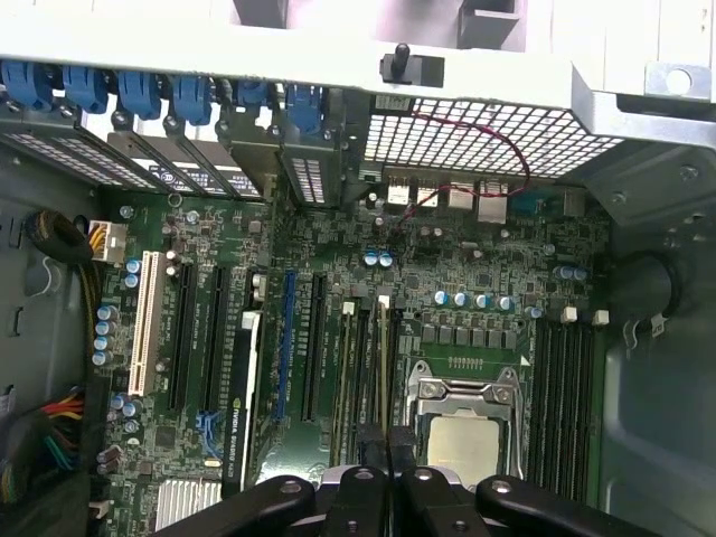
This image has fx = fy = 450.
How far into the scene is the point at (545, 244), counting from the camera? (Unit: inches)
11.3 inches.
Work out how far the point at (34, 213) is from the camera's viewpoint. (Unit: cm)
22.0 centimeters.
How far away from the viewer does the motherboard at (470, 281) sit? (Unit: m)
0.285 meters.
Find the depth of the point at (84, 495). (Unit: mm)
240 millimeters.
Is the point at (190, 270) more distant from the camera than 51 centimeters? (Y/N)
N.
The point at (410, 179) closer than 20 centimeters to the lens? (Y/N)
N.
